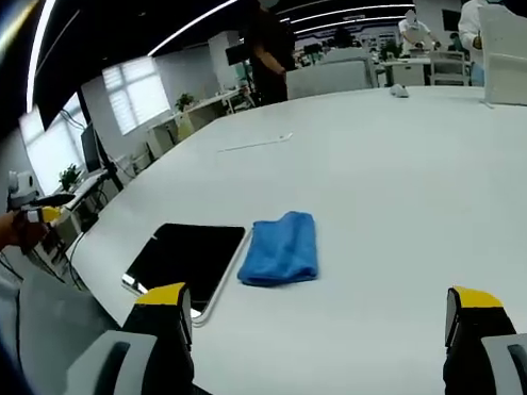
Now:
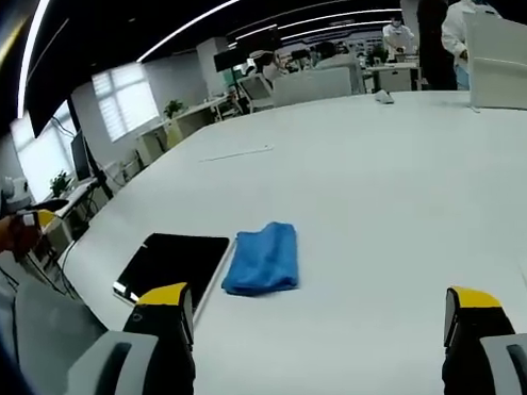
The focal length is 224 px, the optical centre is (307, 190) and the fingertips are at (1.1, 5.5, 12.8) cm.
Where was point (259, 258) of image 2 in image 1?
[277, 248]
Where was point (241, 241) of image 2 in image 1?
[257, 230]
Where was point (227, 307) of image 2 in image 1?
[242, 298]
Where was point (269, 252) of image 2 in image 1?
[288, 242]
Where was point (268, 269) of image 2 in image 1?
[287, 260]
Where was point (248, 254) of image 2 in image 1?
[266, 244]
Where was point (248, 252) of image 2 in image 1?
[266, 242]
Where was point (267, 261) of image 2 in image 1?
[286, 251]
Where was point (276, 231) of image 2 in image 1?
[294, 220]
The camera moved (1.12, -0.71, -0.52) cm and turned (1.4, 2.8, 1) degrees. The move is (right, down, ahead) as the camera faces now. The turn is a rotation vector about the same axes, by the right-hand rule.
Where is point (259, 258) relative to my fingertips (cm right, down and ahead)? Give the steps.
Same point in image 1: (277, 248)
Lens distortion: small
Corrected for the turn = (277, 248) rotated by (-1.4, -2.8, -1) degrees = (267, 255)
Disparity in x = 267 - 259 = 8 px, too small to triangulate
Estimated depth ≈ 27.0 cm
Right of the camera ≈ -6.2 cm
Down from the camera ≈ 8.6 cm
From the fingertips = (right, down, depth) - fingertips = (-6.2, 8.6, 27.0) - (1.1, 5.5, 12.8) = (-7.3, 3.1, 14.2) cm
Between the fingers? no
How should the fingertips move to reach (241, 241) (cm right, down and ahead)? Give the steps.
Same point in image 1: (257, 230)
Lens distortion: small
Corrected for the turn = (257, 230) rotated by (-1.4, -2.8, -1) degrees = (246, 237)
Disparity in x = 246 - 241 = 5 px, too small to triangulate
Estimated depth ≈ 30.9 cm
Right of the camera ≈ -9.7 cm
Down from the camera ≈ 7.4 cm
From the fingertips = (right, down, depth) - fingertips = (-9.7, 7.4, 30.9) - (1.1, 5.5, 12.8) = (-10.8, 1.9, 18.1) cm
Between the fingers? no
